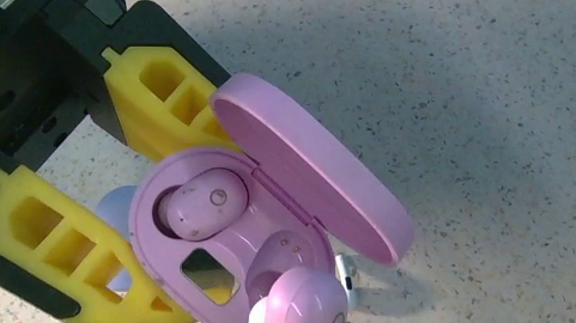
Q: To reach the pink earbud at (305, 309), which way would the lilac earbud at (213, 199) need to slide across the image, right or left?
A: right
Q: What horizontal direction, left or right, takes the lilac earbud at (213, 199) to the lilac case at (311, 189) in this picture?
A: right
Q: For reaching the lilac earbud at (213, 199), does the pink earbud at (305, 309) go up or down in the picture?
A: up
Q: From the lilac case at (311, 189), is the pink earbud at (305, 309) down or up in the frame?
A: down
